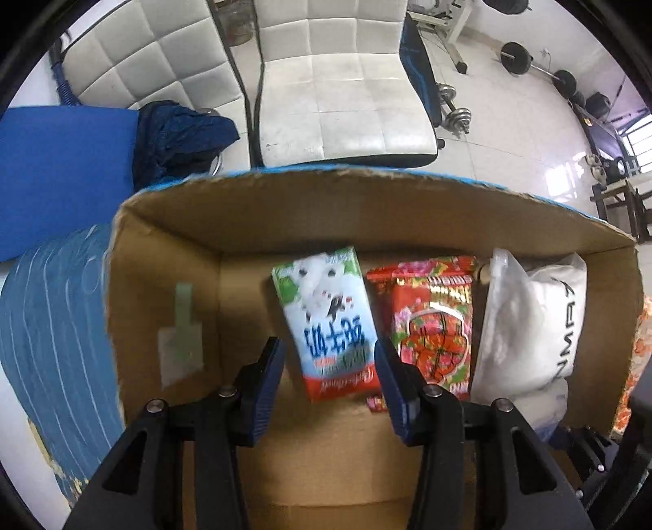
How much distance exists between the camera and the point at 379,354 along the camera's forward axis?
0.353 feet

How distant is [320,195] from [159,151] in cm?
53.6

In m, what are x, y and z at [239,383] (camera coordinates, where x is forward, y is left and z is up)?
(0.078, 0.031, -0.037)

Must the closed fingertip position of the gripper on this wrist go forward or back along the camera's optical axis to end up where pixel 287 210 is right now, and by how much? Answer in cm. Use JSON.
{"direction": "back", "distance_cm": 3.8}

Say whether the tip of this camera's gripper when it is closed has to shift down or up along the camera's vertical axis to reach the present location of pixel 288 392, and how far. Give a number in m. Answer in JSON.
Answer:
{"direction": "down", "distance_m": 0.049}

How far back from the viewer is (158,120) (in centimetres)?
38.2

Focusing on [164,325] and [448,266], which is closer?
[164,325]

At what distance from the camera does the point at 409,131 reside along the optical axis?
19.42 inches

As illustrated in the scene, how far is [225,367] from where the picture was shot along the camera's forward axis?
0.546ft

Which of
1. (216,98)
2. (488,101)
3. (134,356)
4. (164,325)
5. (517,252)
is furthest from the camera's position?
(488,101)

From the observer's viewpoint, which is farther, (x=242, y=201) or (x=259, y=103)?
(x=259, y=103)

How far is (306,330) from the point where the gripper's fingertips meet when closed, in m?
0.014

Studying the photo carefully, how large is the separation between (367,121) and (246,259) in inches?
19.64

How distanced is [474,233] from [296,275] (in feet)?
0.322

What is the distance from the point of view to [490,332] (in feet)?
0.462

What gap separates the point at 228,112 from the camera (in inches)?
18.99

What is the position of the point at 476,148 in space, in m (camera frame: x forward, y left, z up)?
(0.916, -0.700, 0.609)

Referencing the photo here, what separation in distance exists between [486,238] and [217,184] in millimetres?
132

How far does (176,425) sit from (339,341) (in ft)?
0.312

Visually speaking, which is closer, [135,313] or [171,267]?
[135,313]

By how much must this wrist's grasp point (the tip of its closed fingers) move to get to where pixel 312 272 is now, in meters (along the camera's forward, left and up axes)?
(0.006, 0.008, 0.037)

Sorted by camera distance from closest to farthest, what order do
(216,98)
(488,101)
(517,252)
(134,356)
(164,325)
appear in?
(134,356)
(164,325)
(517,252)
(216,98)
(488,101)

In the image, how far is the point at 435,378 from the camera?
0.483 feet

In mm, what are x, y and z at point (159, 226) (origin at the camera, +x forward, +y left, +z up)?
(91, 74, 23)

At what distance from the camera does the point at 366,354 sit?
0.136m

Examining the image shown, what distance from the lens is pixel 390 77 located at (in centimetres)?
50.1
